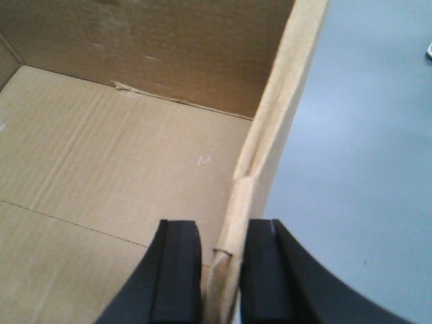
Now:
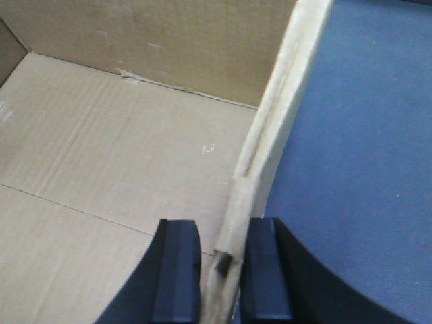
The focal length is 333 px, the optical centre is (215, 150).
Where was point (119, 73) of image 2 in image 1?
[114, 85]
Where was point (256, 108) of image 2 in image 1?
[250, 118]
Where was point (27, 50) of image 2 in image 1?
[20, 63]
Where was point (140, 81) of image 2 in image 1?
[135, 93]
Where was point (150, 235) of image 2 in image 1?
[147, 247]
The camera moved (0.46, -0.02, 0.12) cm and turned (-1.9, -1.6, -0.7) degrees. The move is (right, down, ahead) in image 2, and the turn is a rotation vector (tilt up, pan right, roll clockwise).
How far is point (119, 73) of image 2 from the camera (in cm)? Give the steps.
Same point in image 1: (114, 85)
Lens distortion: small
Without the rotation = (114, 85) rotated by (1.9, 1.6, 0.7) degrees = (124, 73)
Parallax in x = 124 - 119 = 5 px, too small to triangulate
Depth ~ 35.3 cm
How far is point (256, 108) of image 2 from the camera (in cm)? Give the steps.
Same point in image 1: (250, 118)
Lens distortion: small
Without the rotation = (250, 118) rotated by (1.9, 1.6, 0.7) degrees = (260, 107)
Parallax in x = 260 - 256 = 4 px, too small to triangulate
Depth ~ 34.9 cm
